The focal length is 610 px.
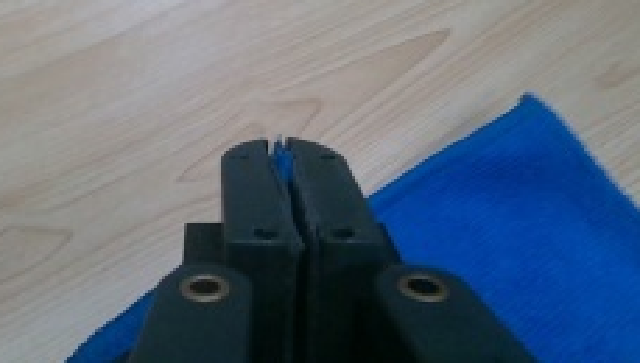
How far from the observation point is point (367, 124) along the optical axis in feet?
0.728

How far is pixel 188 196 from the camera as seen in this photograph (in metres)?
0.188

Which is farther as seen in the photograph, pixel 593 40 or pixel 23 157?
pixel 593 40

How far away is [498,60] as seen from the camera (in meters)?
0.257

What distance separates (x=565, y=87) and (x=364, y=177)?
0.101 metres

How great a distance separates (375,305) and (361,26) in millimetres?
190

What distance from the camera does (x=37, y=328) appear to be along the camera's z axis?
0.510ft

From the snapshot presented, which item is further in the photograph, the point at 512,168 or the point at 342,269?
the point at 512,168

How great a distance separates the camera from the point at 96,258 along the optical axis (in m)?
0.170

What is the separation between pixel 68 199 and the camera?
6.93 inches

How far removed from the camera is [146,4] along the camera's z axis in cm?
22.5

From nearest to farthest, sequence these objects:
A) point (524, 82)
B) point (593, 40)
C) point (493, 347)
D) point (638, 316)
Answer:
point (493, 347) → point (638, 316) → point (524, 82) → point (593, 40)

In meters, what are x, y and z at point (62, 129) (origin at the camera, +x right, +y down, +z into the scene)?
(-0.084, -0.017, 0.188)

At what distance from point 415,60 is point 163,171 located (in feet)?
0.367

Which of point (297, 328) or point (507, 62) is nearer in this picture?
point (297, 328)

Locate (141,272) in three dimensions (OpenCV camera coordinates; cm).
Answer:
(-5.2, 2.6, 17.1)

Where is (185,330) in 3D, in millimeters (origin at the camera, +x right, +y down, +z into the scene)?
(-14, 16, 64)

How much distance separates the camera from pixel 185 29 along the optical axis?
22.3cm

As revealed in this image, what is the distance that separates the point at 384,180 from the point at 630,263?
3.21 inches

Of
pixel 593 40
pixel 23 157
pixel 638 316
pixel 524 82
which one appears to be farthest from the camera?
pixel 593 40

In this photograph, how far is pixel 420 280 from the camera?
0.078 meters

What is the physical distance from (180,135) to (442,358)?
150mm
